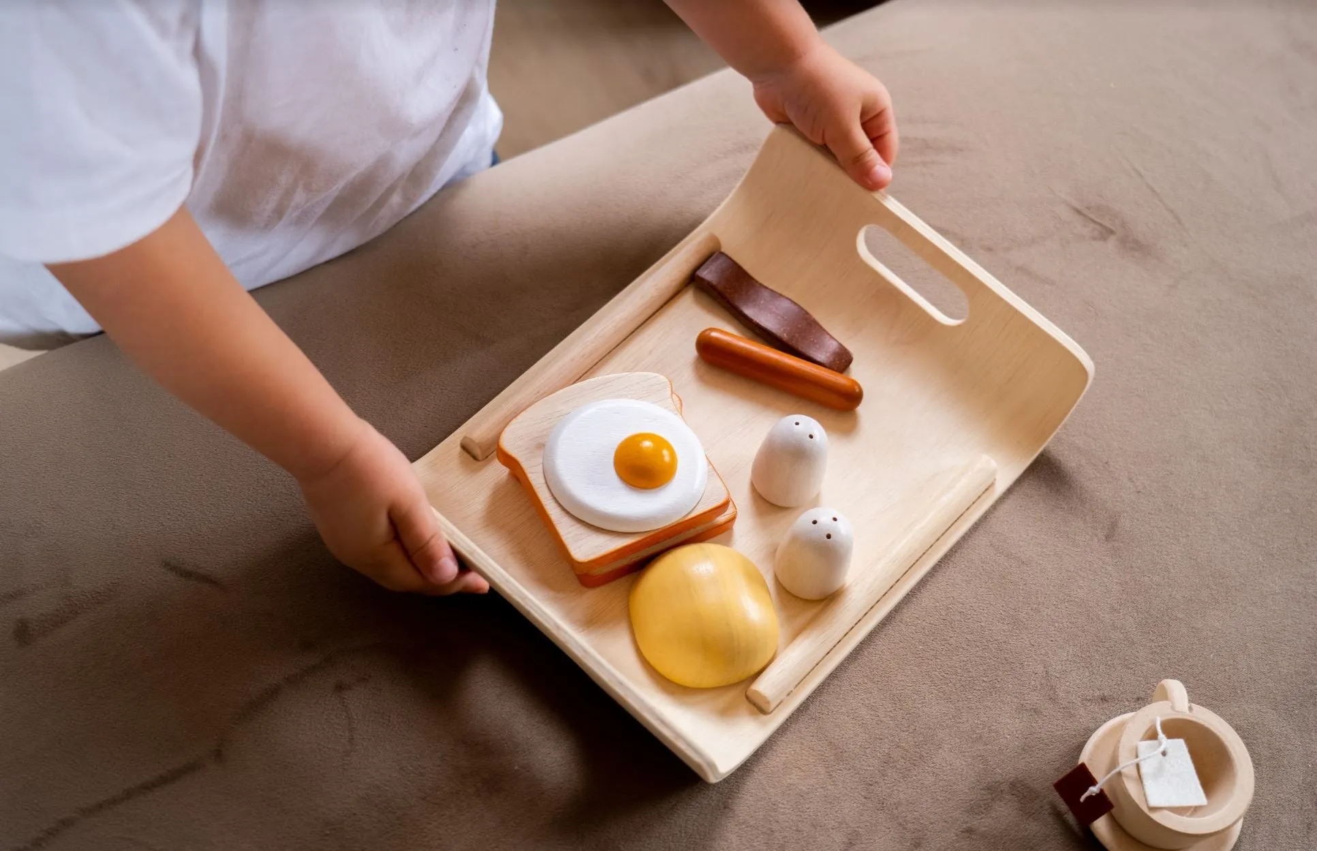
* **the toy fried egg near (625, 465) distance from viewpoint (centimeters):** 66.9
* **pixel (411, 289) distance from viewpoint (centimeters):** 78.7
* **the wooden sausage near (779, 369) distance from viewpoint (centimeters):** 73.0
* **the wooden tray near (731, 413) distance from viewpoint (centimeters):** 73.6
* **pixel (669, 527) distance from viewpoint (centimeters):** 66.3
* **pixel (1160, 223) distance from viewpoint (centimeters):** 86.5
